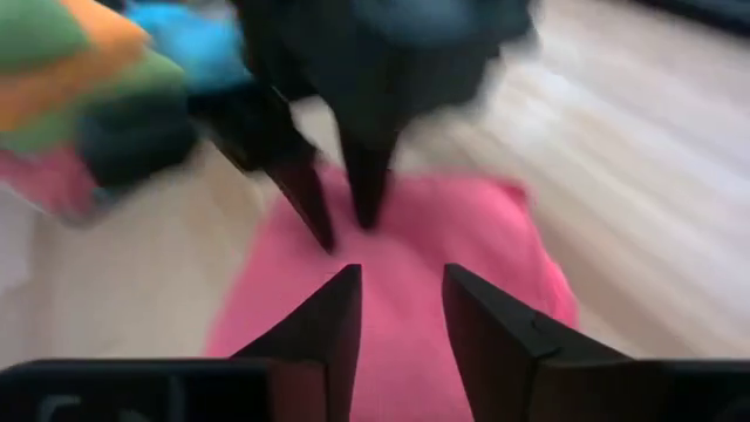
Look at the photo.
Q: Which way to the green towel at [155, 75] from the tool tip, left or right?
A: Left, no doubt.
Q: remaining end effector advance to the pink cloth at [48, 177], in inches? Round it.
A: Around 5 inches to go.
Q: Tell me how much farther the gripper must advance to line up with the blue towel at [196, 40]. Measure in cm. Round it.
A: 21 centimeters ahead.
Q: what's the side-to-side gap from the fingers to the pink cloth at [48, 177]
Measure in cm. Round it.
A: From here, 20 centimeters to the left.
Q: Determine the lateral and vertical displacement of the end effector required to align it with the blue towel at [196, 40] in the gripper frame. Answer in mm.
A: The sideways and vertical offset from the gripper's axis to the blue towel at [196, 40] is 139 millimeters to the left and 77 millimeters up.
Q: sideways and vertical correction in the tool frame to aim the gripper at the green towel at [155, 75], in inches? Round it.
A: It's 6 inches to the left and 2 inches up in the gripper's frame.
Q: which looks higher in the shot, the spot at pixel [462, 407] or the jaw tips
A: The jaw tips are higher in the shot.
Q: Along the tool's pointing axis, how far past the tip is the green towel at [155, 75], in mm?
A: 166 millimeters ahead.
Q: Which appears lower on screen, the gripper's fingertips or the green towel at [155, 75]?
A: In the picture, the gripper's fingertips appear lower than the green towel at [155, 75].
